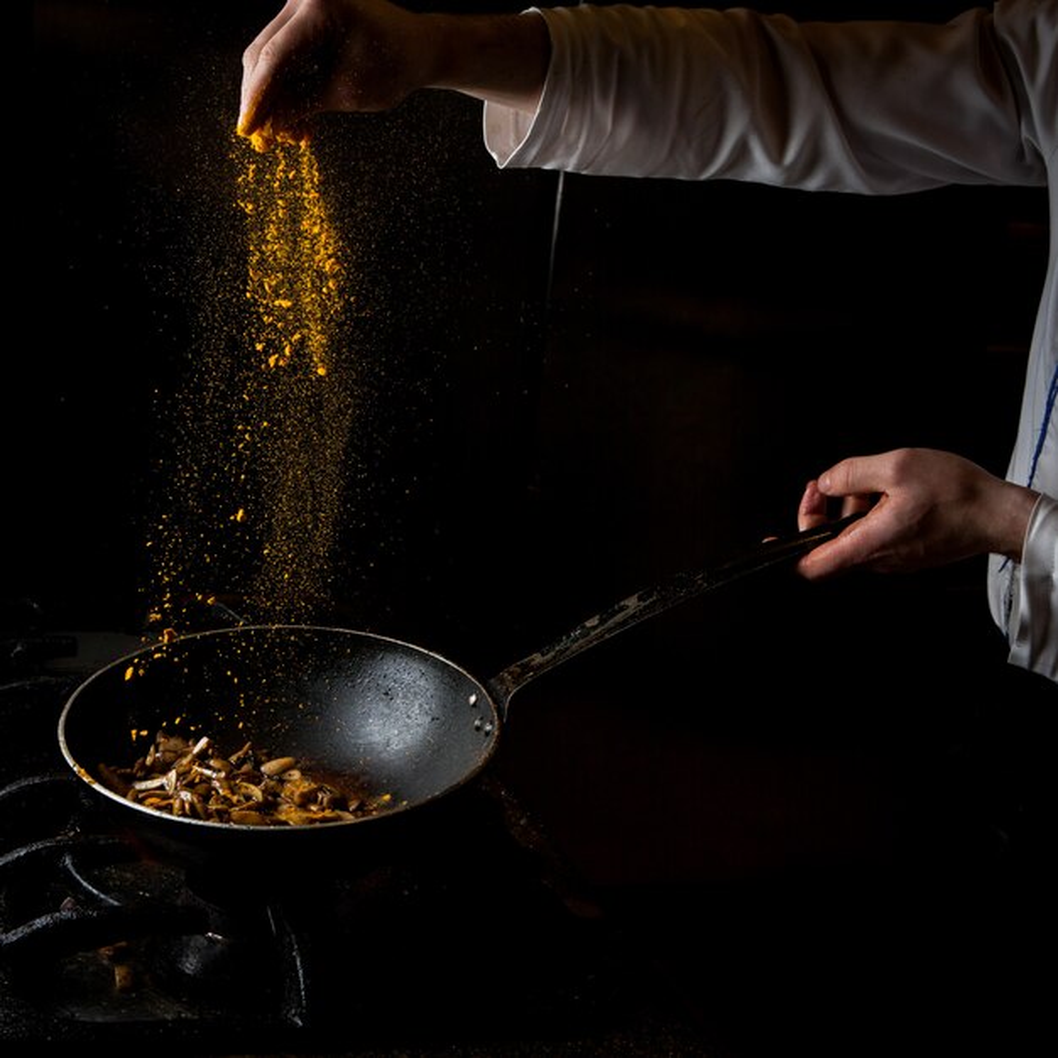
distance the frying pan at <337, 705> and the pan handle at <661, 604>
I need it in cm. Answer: about 26.2 cm
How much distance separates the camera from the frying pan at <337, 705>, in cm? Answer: about 120.4 cm
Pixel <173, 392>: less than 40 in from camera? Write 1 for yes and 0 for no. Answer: 0
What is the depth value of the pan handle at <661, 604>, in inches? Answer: about 42.3 in
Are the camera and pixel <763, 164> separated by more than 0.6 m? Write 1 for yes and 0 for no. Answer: 1
